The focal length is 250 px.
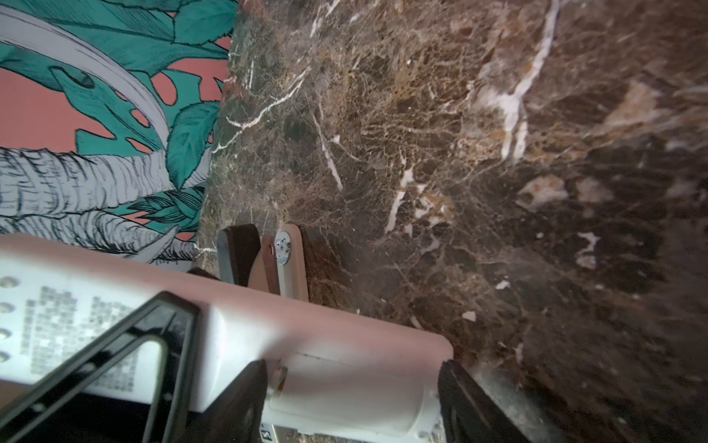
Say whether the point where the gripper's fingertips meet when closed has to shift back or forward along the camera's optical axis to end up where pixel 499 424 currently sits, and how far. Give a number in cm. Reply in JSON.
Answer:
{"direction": "back", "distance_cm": 3.4}

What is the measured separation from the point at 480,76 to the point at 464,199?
5.9cm

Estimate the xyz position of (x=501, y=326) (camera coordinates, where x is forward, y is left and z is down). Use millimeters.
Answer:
(108, -65, 39)

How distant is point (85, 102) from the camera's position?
37.3 cm

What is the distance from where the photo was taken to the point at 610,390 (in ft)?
0.274

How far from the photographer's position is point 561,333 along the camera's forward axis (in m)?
0.094

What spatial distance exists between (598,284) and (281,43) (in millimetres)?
348

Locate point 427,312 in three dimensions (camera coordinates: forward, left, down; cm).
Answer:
(13.2, -4.1, 4.1)

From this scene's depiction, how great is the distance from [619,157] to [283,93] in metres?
0.279

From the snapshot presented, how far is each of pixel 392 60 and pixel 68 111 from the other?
1.596 ft

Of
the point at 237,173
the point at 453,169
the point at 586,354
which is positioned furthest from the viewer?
the point at 237,173

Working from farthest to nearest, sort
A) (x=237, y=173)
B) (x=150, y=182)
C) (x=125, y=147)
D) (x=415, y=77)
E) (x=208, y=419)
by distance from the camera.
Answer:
(x=150, y=182) > (x=125, y=147) > (x=237, y=173) > (x=415, y=77) > (x=208, y=419)

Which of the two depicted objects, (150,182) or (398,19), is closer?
(398,19)

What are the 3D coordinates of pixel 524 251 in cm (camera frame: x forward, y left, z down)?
(10.5, -7.3, 0.9)

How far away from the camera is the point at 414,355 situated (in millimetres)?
101

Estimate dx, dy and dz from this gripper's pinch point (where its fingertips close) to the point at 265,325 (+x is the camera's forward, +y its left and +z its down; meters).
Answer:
(-0.002, 0.031, -0.017)

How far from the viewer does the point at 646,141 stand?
3.32 inches

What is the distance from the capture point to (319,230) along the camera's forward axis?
0.669 ft

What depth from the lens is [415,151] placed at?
0.486ft

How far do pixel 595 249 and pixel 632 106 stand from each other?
0.049m

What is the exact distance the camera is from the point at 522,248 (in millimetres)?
105

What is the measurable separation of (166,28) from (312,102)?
39.7 centimetres

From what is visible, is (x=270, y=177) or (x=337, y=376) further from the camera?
(x=270, y=177)

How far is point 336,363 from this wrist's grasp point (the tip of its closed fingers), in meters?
0.005

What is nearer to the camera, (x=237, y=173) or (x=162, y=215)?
(x=237, y=173)

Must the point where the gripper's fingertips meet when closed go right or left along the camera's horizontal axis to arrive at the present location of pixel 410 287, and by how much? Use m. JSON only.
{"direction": "right", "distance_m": 0.035}

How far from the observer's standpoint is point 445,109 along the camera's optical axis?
0.451 ft
